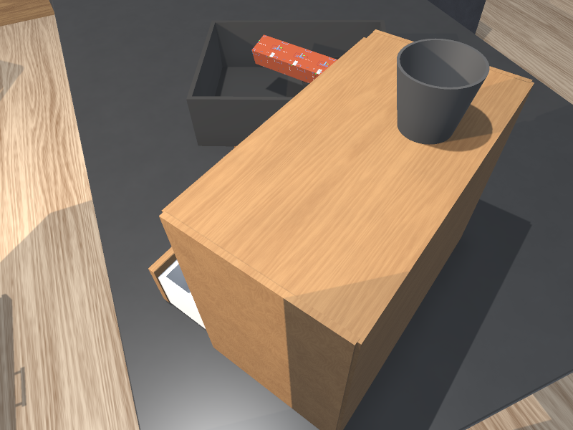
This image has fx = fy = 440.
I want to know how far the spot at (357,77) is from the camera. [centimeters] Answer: Around 53.9 centimeters.
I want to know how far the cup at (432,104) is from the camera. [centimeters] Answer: Around 41.1 centimeters.
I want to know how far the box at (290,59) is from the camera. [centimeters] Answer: Around 90.7 centimeters.
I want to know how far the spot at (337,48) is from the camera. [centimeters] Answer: Around 105.6 centimeters.
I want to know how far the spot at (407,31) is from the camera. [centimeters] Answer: Around 119.7 centimeters.
